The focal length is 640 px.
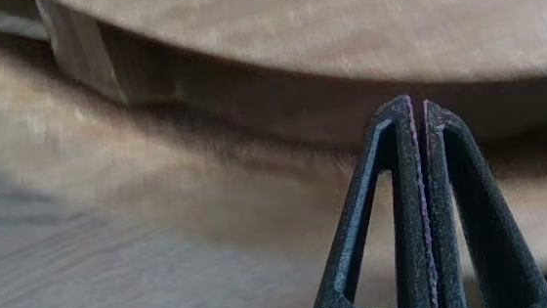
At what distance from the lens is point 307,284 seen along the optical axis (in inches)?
30.33

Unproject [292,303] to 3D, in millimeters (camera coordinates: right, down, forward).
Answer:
(26, 182, 774)

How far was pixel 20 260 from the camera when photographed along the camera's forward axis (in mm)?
777

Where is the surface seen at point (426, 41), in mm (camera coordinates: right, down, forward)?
(34, -25, 135)

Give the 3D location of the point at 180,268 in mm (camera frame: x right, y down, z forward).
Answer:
(-106, 135, 770)

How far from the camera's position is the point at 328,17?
0.138 m

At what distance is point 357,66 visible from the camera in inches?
5.30

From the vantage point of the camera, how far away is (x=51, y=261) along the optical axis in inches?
30.55

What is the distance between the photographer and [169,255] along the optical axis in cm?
76.3

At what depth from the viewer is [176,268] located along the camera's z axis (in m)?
0.770

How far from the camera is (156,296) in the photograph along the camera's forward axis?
2.549 ft

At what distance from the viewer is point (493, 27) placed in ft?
0.436
